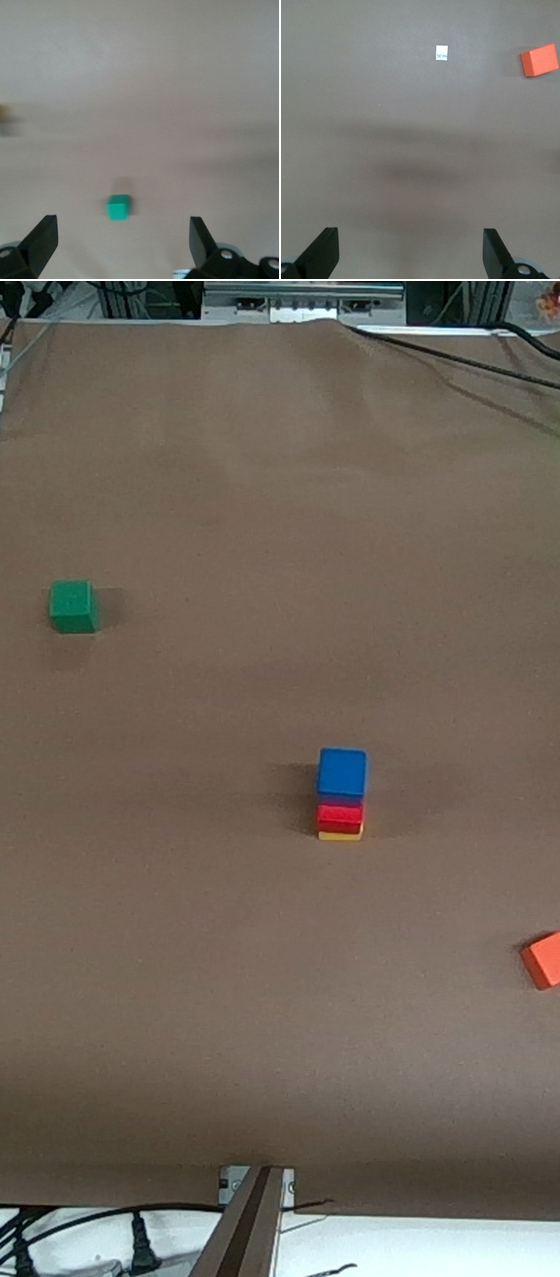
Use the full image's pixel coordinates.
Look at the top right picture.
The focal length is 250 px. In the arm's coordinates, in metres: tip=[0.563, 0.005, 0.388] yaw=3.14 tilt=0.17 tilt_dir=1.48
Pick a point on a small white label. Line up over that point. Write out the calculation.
Small white label: at (441, 52)
Going straight down, the gripper lands at: (424, 124)
Gap right in the image ≈ 0.039 m
Gap up in the image ≈ 0.151 m
Image right, in the arm's axes = (cos(yaw), sin(yaw)) = (cos(3.14), sin(3.14)) = (-1.000, 0.002)
Image up, in the arm's axes = (-sin(yaw), cos(yaw)) = (-0.002, -1.000)
Move = gap right × image right + gap up × image up = 0.039 × (-1.000, 0.002) + 0.151 × (-0.002, -1.000) = (-0.039, -0.151) m
New position = tip + move = (0.563, 0.005) + (-0.039, -0.151) = (0.524, -0.146) m
Length of the move = √((-0.039)² + (-0.151)²) = 0.156 m
Lined up before the move (within 0.02 m)? 0.156 ≥ 0.02, so no
